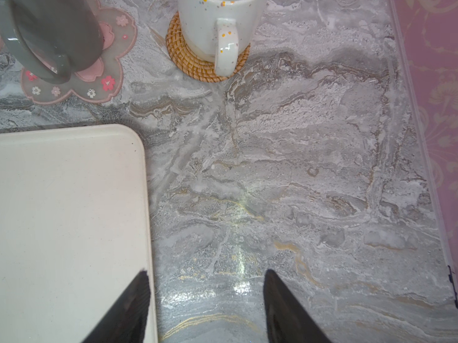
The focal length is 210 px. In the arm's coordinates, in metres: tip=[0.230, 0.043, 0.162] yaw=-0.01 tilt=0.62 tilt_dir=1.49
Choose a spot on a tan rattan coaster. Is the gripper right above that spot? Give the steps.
Tan rattan coaster: at (194, 66)
Going straight down, the gripper lands at: (197, 231)
Error right in the image ≈ -0.003 m
Error up in the image ≈ 0.189 m
Image right, in the arm's axes = (cos(yaw), sin(yaw)) = (cos(-0.01), sin(-0.01)) = (1.000, -0.010)
Image up, in the arm's axes = (-sin(yaw), cos(yaw)) = (0.010, 1.000)
Move = error right * image right + error up * image up = -0.003 * (1.000, -0.010) + 0.189 * (0.010, 1.000) = (-0.001, 0.189) m
Target = tip + move = (0.230, 0.043) + (-0.001, 0.189) = (0.229, 0.232) m
Length of the move = sqrt((-0.001)^2 + 0.189^2) = 0.189 m
Lined up (within 0.02 m)? 0.189 >= 0.02, so no
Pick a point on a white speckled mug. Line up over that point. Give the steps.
White speckled mug: at (220, 10)
Going straight down, the gripper lands at: (197, 231)
Error right in the image ≈ 0.018 m
Error up in the image ≈ 0.180 m
Image right, in the arm's axes = (cos(yaw), sin(yaw)) = (cos(-0.01), sin(-0.01)) = (1.000, -0.010)
Image up, in the arm's axes = (-sin(yaw), cos(yaw)) = (0.010, 1.000)
Move = error right * image right + error up * image up = 0.018 * (1.000, -0.010) + 0.180 * (0.010, 1.000) = (0.020, 0.180) m
Target = tip + move = (0.230, 0.043) + (0.020, 0.180) = (0.250, 0.223) m
Length of the move = sqrt(0.020^2 + 0.180^2) = 0.181 m
Lined up before moving (within 0.02 m)? 0.181 >= 0.02, so no
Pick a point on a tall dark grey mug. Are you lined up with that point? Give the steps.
Tall dark grey mug: at (43, 15)
Going straight down, the gripper lands at: (197, 231)
Error right in the image ≈ -0.131 m
Error up in the image ≈ 0.181 m
Image right, in the arm's axes = (cos(yaw), sin(yaw)) = (cos(-0.01), sin(-0.01)) = (1.000, -0.010)
Image up, in the arm's axes = (-sin(yaw), cos(yaw)) = (0.010, 1.000)
Move = error right * image right + error up * image up = -0.131 * (1.000, -0.010) + 0.181 * (0.010, 1.000) = (-0.129, 0.182) m
Target = tip + move = (0.230, 0.043) + (-0.129, 0.182) = (0.101, 0.225) m
Length of the move = sqrt((-0.129)^2 + 0.182^2) = 0.223 m
Lined up (within 0.02 m)? 0.223 >= 0.02, so no
